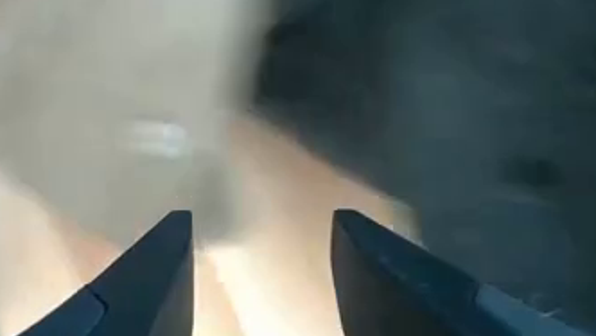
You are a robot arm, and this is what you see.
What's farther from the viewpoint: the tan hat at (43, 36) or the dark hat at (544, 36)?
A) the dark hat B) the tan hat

B

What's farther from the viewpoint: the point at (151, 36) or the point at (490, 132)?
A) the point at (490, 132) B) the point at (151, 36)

B

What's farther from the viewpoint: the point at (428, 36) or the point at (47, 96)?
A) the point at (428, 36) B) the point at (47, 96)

B

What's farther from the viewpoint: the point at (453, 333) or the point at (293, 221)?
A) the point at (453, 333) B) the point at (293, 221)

B

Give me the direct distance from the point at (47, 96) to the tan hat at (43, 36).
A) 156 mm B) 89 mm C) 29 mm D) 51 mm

C

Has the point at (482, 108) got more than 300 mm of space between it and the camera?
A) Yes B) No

B

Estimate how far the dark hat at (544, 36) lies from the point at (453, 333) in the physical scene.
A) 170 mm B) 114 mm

A

